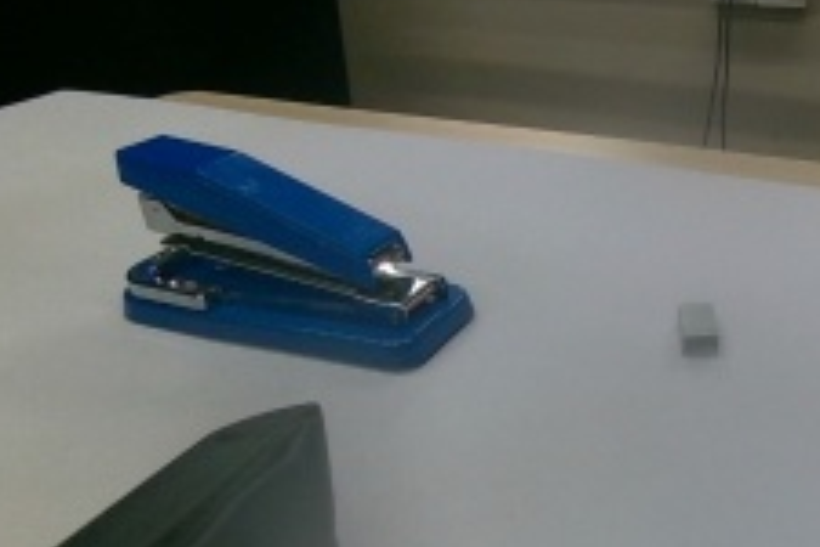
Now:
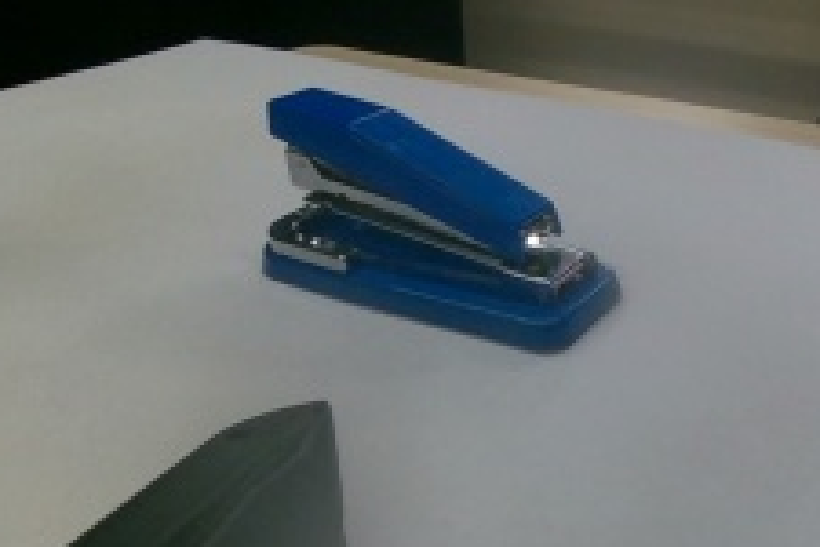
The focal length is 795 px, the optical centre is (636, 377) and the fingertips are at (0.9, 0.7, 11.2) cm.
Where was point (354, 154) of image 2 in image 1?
[205, 197]
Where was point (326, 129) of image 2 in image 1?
[176, 175]
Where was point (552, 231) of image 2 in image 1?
[402, 258]
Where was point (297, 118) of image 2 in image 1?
[146, 165]
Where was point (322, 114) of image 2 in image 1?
[171, 161]
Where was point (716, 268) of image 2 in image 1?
[567, 282]
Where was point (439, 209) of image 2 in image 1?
[291, 245]
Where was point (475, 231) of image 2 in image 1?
[327, 263]
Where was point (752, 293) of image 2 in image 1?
[599, 303]
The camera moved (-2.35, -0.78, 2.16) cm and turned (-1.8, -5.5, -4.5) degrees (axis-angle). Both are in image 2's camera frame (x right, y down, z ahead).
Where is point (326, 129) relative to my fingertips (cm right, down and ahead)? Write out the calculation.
In image 1: (176, 175)
Lens distortion: small
Without the rotation = (176, 175) rotated by (1.8, 5.5, 4.5) degrees = (286, 127)
Shift in x = 286 - 326 = -40 px
Pixels from centre = 286 - 636 = -350 px
Depth = (focal length * move right - pixels from centre * move ahead) / shift = (795 * (-2.35) - (-350) * 2.16) / (-40) = (-1868.25 - (-756)) / (-40) = -1112.25 / (-40) = 27.8 cm
Right of the camera = (x - centre x) * depth / focal length = (326 - 636) * 27.8 / 795 = -10.8 cm
Down from the camera = (y - centre y) * depth / focal length = (129 - 377) * 27.8 / 795 = -8.7 cm
From the fingertips = (right, down, depth) - fingertips = (-10.8, -8.7, 27.8) - (0.9, 0.7, 11.2) = (-11.7, -9.4, 16.6) cm
Between the fingers? no
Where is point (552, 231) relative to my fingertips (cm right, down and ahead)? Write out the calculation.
In image 1: (402, 258)
Lens distortion: small
Without the rotation = (402, 258) rotated by (1.8, 5.5, 4.5) degrees = (493, 221)
Shift in x = 493 - 552 = -59 px
Pixels from centre = 493 - 636 = -143 px
Depth = (focal length * move right - pixels from centre * move ahead) / shift = (795 * (-2.35) - (-143) * 2.16) / (-59) = (-1868.25 - (-308.88)) / (-59) = -1559.37 / (-59) = 26.4 cm
Right of the camera = (x - centre x) * depth / focal length = (552 - 636) * 26.4 / 795 = -2.8 cm
Down from the camera = (y - centre y) * depth / focal length = (231 - 377) * 26.4 / 795 = -4.8 cm
From the fingertips = (right, down, depth) - fingertips = (-2.8, -4.8, 26.4) - (0.9, 0.7, 11.2) = (-3.7, -5.5, 15.2) cm
Between the fingers? no
